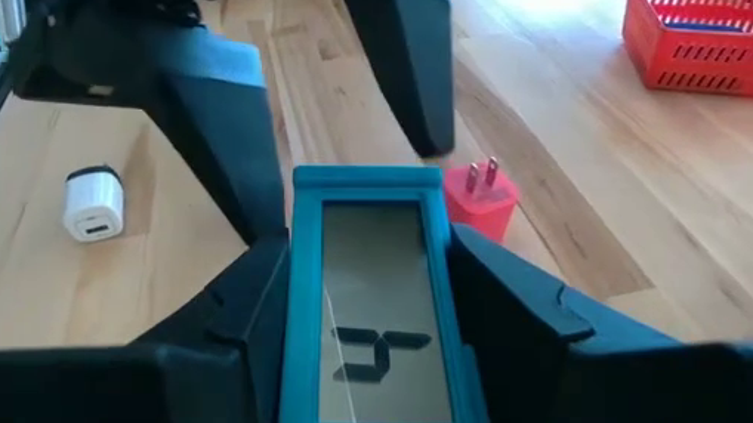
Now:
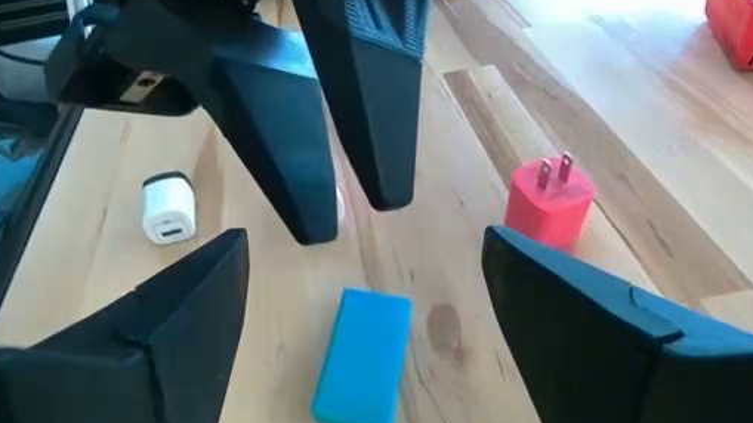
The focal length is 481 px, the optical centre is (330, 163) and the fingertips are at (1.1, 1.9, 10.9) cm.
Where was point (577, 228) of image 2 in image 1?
[502, 230]
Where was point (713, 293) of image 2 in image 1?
[619, 292]
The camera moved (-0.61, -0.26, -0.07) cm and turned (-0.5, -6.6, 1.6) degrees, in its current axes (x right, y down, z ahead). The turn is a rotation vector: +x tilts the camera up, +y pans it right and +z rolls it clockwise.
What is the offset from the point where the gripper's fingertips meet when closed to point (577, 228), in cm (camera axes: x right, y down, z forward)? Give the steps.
In image 1: (502, 230)
Lens distortion: small
Without the rotation = (502, 230) rotated by (0.5, 6.6, -1.6) degrees = (569, 223)
Shift in x = 569 - 577 = -8 px, too small to triangulate
Depth by eye ≈ 25.4 cm
Right of the camera ≈ 13.2 cm
Down from the camera ≈ 3.5 cm
From the fingertips = (right, down, depth) - fingertips = (13.2, 3.5, 25.4) - (1.1, 1.9, 10.9) = (12.1, 1.6, 14.5) cm
Between the fingers? no
